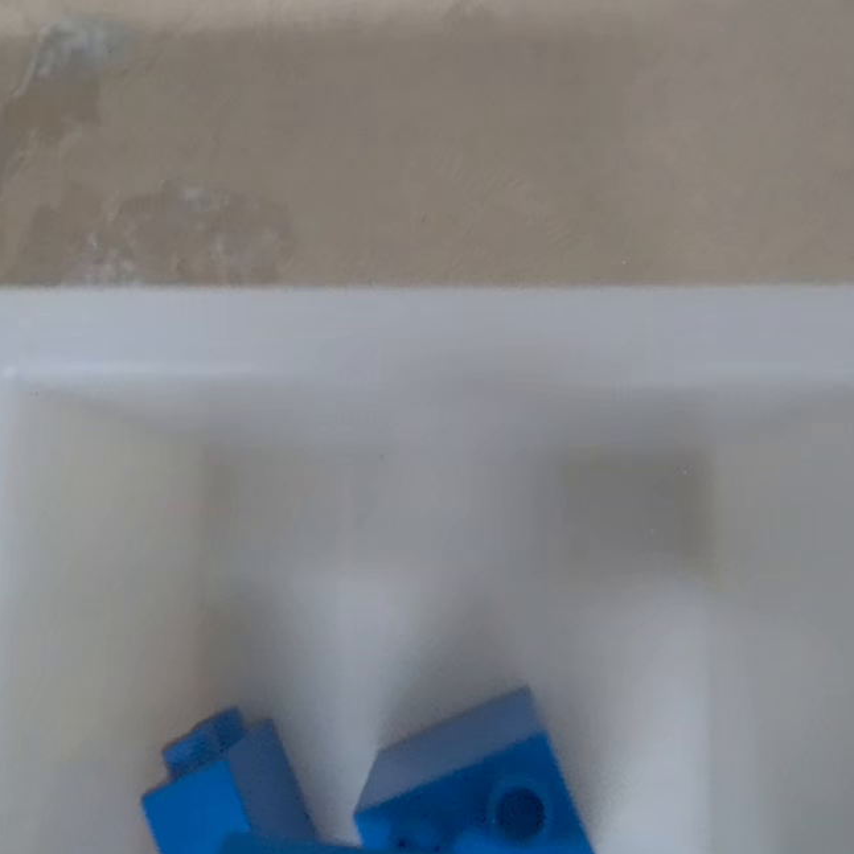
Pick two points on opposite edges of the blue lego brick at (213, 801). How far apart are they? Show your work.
Real span ≈ 2.6 cm
Opposite edges: (151, 831), (288, 765)
Apparent span = √((288 − 151)² + (831 − 765)²) = 152 px
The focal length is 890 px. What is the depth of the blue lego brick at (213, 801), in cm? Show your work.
Depth = focal length × real span / apparent span = 890 × 2.6 / 152 = 15.2 cm
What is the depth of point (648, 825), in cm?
16.7
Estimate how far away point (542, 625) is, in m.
0.171
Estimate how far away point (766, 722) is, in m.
0.146
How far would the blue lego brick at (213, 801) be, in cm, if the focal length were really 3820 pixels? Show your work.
Depth = focal length × real span / apparent span = 3820 × 2.6 / 152 = 65.3 cm
